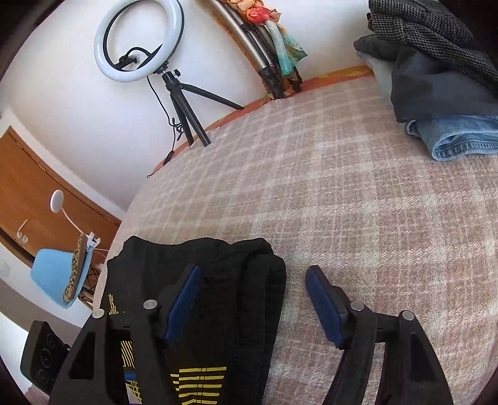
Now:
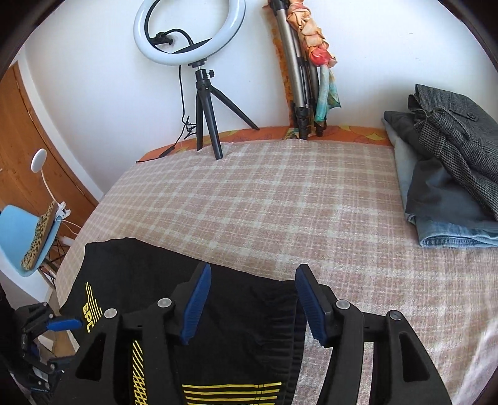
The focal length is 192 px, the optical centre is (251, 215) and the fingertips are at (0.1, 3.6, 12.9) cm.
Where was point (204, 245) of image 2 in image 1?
[191, 226]
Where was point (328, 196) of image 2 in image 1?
[307, 139]
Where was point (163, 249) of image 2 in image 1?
[160, 243]
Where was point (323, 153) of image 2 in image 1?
[300, 103]
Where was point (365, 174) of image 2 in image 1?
[347, 106]
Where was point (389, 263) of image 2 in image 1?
[395, 190]
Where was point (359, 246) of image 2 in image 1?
[349, 180]
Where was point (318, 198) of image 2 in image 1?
[296, 145]
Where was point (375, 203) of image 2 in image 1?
[362, 129]
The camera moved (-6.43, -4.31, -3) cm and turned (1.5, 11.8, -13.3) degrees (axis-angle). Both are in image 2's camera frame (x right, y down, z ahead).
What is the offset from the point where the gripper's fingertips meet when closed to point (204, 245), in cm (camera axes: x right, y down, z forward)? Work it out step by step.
In image 1: (191, 226)
Lens distortion: small
Corrected for the turn = (191, 226) rotated by (-1.5, -11.8, 13.3) degrees = (143, 212)
Parallax in x = 143 - 204 = -61 px
Pixels from centre = 143 - 251 = -108 px
Depth = (focal length * move right - pixels from centre * move ahead) / parallax = (192 * (-6.43) - (-108) * (-3)) / (-61) = (-1234.56 - 324) / (-61) = -1558.56 / (-61) = 25.6 cm
Right of the camera: about -6.5 cm
Down from the camera: about 4.0 cm
Offset = (right, down, depth) - fingertips = (-6.5, 4.0, 25.6) - (0.1, 3.6, 12.9) = (-6.6, 0.4, 12.7) cm
Between the fingers? no
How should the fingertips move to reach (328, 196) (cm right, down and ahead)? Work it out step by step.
In image 1: (307, 139)
Lens distortion: small
Corrected for the turn = (307, 139) rotated by (-1.5, -11.8, 13.3) degrees = (280, 158)
Parallax in x = 280 - 328 = -48 px
Pixels from centre = 280 - 251 = 29 px
Depth = (focal length * move right - pixels from centre * move ahead) / parallax = (192 * (-6.43) - 29 * (-3)) / (-48) = (-1234.56 - (-87)) / (-48) = -1147.56 / (-48) = 23.9 cm
Right of the camera: about 10.2 cm
Down from the camera: about -2.5 cm
Offset = (right, down, depth) - fingertips = (10.2, -2.5, 23.9) - (0.1, 3.6, 12.9) = (10.1, -6.1, 11.0) cm
Between the fingers? no
